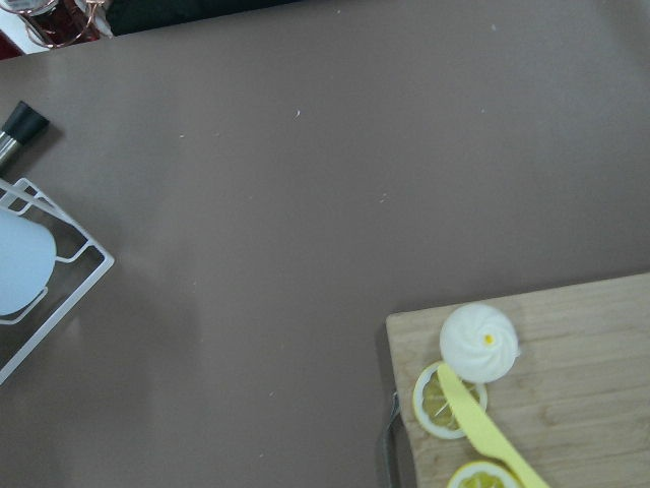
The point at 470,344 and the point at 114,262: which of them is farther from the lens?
The point at 114,262.
